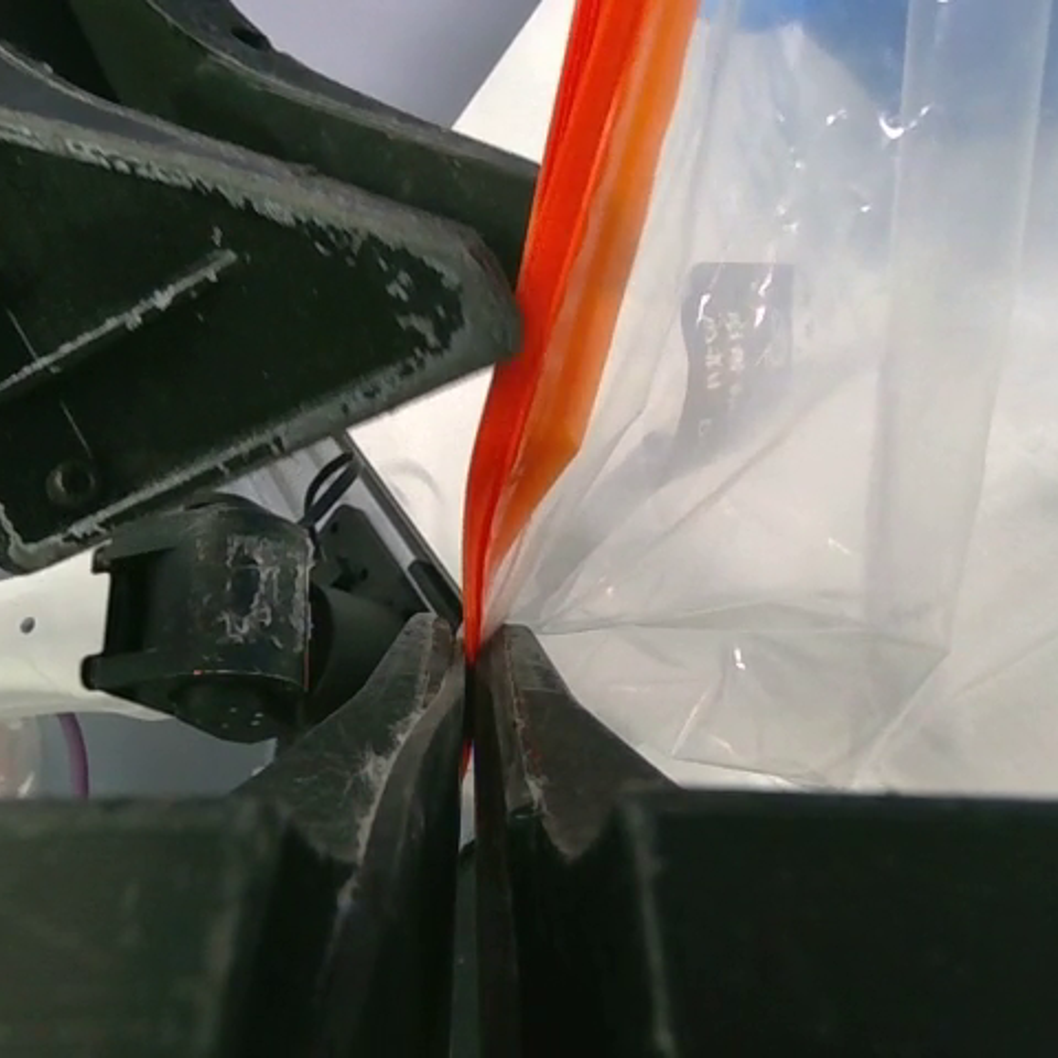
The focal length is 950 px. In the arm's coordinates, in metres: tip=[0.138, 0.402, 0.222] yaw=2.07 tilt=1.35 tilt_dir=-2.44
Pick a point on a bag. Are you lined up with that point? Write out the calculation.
Bag: at (970, 252)
Going straight down, the gripper lands at: (915, 786)
Offset right in the picture ~ 0.051 m
Offset up in the picture ~ 0.179 m
Picture right, in the arm's axes = (cos(yaw), sin(yaw)) = (cos(2.07), sin(2.07)) = (-0.479, 0.878)
Picture up, in the arm's axes = (-sin(yaw), cos(yaw)) = (-0.878, -0.479)
Move = offset right * picture right + offset up * picture up = 0.051 * (-0.479, 0.878) + 0.179 * (-0.878, -0.479) = (-0.182, -0.041) m
New position = tip + move = (0.138, 0.402) + (-0.182, -0.041) = (-0.044, 0.361) m
Length of the move = sqrt((-0.182)**2 + (-0.041)**2) = 0.187 m
Lined up (within 0.02 m)? 0.187 >= 0.02, so no
